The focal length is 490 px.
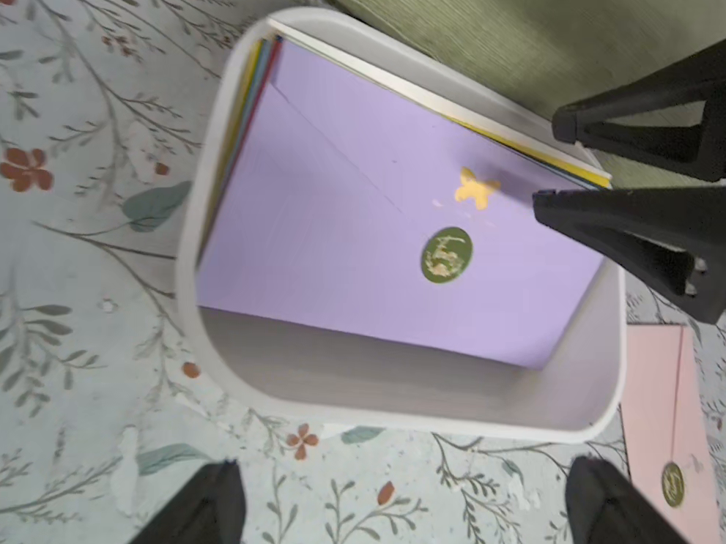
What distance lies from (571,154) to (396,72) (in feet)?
0.32

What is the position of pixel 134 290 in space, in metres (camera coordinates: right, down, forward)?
(-0.096, 0.005, 0.225)

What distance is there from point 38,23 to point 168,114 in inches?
2.37

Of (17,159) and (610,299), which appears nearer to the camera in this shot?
(17,159)

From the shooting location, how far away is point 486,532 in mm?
286

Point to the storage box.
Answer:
(397, 382)

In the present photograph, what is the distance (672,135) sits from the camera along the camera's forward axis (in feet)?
0.60

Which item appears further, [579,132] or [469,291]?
[469,291]

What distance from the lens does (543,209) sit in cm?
17.9

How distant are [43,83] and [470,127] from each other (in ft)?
0.60

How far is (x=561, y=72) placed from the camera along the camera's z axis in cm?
22.7

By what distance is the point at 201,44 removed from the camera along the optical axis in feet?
0.82

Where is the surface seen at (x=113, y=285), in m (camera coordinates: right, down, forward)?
(-0.103, 0.003, 0.222)

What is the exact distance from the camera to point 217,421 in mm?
233

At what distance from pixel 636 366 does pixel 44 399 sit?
1.175 ft

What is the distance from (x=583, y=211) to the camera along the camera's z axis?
0.546 ft

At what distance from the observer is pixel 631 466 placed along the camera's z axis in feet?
1.12

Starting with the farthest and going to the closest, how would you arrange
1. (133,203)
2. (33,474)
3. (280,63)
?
(133,203) > (33,474) > (280,63)

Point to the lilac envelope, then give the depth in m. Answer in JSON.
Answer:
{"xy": [358, 230], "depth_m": 0.206}
